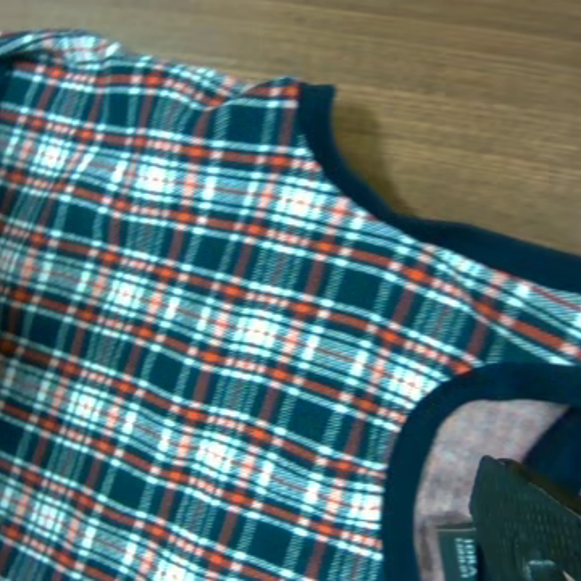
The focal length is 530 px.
Looking down the gripper's axis, how far ahead of the tips is the navy-trimmed armhole at 573,446?
=> 12.0 cm
side-to-side offset of the plaid at 165,331 from fingertips
=> Left by 4.2 cm
What is the depth value of the plaid at 165,331?
=> 30.9 cm
Relative to the TCP, is the navy-trimmed armhole at 573,446 off to the right?
=> Yes
